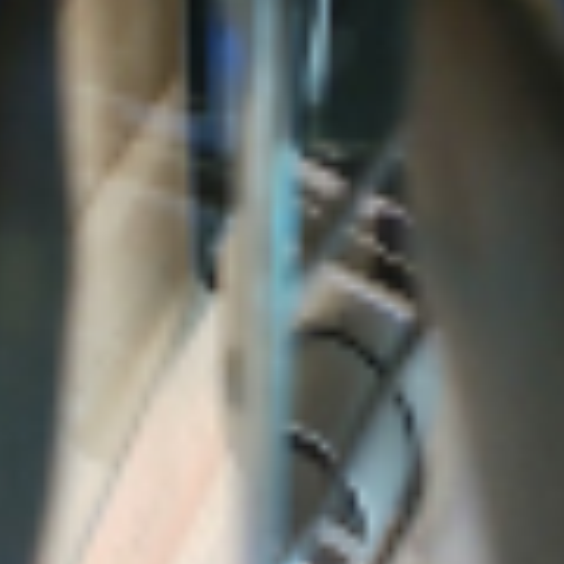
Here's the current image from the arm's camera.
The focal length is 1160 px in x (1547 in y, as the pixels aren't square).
Operator: From where this photo was taken, how far away is the spot at column 324, row 446? Tell me briefly.
Robot: About 24.8 cm.
Operator: Tell me if the spot at column 390, row 437 is beyond 60 cm from the camera. Reply YES or NO.
Robot: NO
Operator: Checking: how far is the spot at column 352, row 399 from my camera right now? Tell me briefly.
Robot: Approximately 25.2 cm.
